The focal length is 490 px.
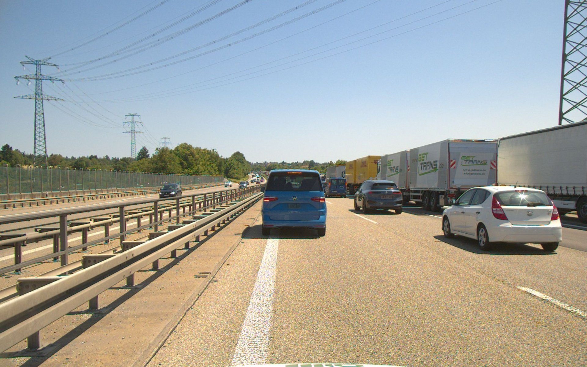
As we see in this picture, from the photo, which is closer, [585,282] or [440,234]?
[585,282]

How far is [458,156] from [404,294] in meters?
19.5

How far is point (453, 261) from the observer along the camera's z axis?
33.0 ft

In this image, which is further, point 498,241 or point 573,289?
point 498,241

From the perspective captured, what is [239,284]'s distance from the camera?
294 inches

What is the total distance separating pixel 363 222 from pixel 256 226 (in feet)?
14.5

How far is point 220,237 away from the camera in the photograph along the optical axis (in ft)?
43.6

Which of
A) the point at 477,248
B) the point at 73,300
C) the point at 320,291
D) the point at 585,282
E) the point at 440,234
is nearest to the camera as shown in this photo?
the point at 73,300

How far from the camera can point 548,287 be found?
7.47m

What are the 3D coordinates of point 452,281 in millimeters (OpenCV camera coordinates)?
(2472, 1538, 7911)

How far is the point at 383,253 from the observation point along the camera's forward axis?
10.9 metres

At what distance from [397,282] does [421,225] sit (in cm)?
1102

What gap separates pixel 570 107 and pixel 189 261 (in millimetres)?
69566

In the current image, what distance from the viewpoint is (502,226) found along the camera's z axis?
11122mm

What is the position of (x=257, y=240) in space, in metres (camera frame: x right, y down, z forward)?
(-1.11, 1.54, 13.29)

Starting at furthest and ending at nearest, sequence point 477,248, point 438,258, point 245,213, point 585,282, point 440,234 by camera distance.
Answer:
point 245,213, point 440,234, point 477,248, point 438,258, point 585,282

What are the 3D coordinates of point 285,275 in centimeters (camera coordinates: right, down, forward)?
(-22, 152, 834)

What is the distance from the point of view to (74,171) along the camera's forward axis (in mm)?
56478

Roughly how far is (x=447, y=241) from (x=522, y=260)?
3385 millimetres

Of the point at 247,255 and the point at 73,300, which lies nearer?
the point at 73,300

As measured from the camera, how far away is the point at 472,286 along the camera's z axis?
293 inches

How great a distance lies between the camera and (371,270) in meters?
8.81

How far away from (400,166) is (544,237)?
79.9 feet
